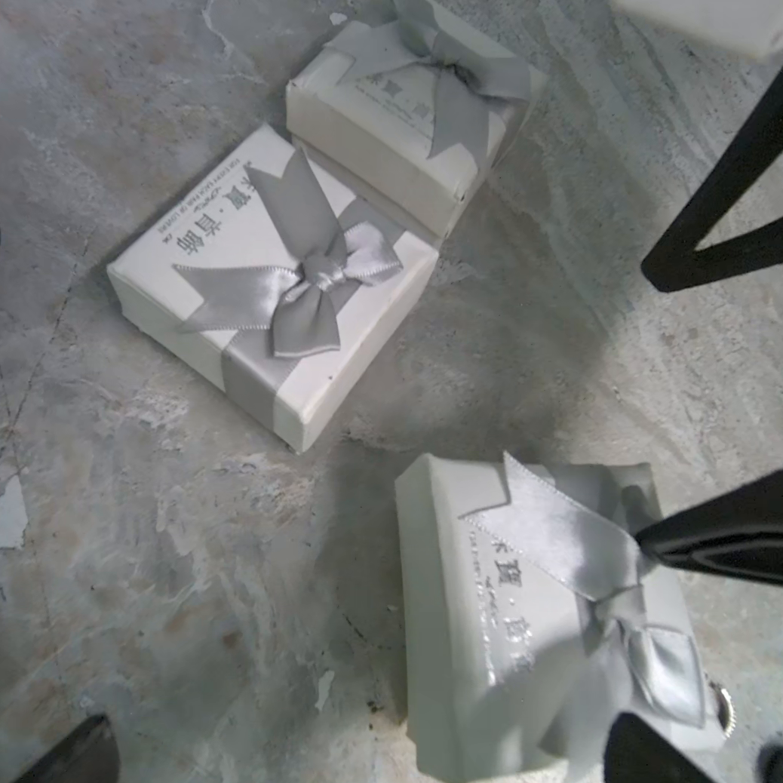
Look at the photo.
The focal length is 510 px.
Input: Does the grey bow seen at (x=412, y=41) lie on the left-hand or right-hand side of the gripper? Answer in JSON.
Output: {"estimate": "right"}
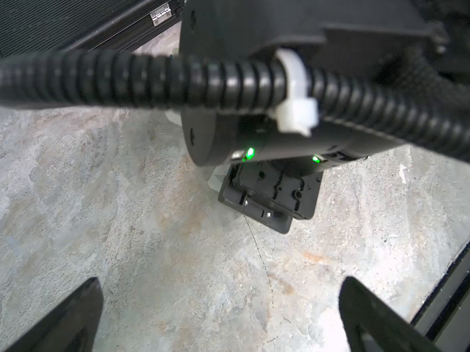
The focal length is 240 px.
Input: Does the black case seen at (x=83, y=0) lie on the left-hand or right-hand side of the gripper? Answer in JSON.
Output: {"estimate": "left"}
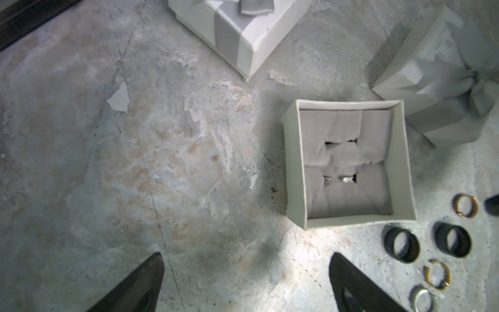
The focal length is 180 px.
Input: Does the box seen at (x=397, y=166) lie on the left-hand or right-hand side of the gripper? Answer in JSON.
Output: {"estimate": "right"}
